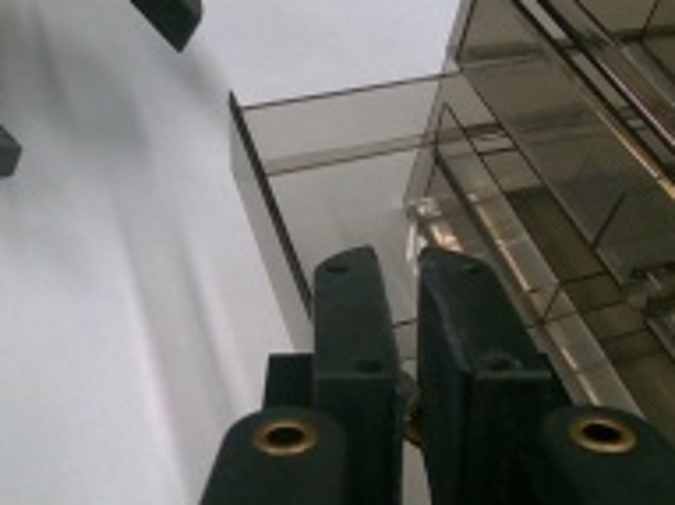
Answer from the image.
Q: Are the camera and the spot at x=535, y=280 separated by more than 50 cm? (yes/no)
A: No.
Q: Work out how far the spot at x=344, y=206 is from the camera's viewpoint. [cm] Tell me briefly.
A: Somewhere near 27.6 cm.
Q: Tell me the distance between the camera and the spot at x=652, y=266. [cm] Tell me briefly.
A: Roughly 15.1 cm.
